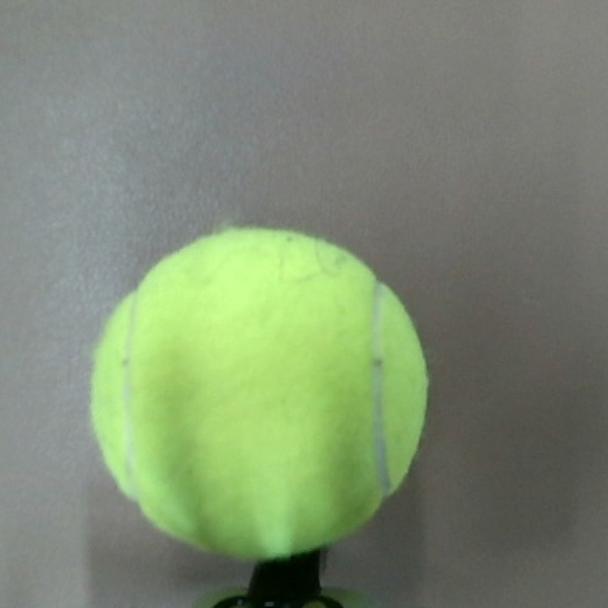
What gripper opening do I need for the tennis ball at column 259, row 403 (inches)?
Roughly 2.5 in.

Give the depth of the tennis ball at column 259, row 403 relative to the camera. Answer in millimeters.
That's 106 mm.

